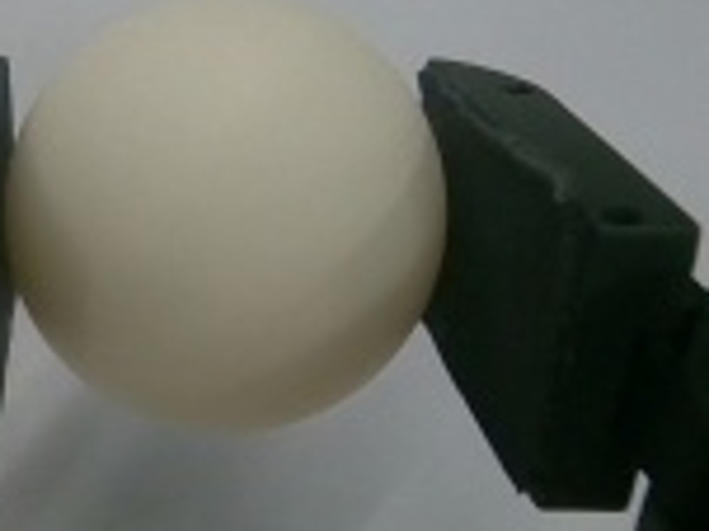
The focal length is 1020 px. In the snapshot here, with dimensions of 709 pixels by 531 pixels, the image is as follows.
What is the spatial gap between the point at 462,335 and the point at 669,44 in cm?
10.7

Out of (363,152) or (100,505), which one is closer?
(363,152)

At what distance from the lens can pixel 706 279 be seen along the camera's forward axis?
169mm

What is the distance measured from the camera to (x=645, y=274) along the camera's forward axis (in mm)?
86

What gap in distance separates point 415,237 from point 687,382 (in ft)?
0.086

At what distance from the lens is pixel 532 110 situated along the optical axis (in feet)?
0.345

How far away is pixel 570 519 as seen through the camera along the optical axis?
5.74 inches

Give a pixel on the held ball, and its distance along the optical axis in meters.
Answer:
(227, 213), 0.087 meters

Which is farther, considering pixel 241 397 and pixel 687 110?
pixel 687 110

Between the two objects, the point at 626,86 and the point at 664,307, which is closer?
the point at 664,307

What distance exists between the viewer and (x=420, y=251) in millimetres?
99

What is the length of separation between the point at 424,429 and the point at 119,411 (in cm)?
4.2

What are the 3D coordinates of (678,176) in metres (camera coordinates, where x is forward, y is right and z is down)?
(0.178, 0.051, -0.015)

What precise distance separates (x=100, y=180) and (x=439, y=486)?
73 millimetres

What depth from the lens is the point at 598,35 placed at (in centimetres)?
18.8

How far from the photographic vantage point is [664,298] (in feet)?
0.287

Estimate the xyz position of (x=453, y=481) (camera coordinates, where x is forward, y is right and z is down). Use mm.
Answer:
(143, 12, 29)

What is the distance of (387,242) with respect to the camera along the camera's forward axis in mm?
95
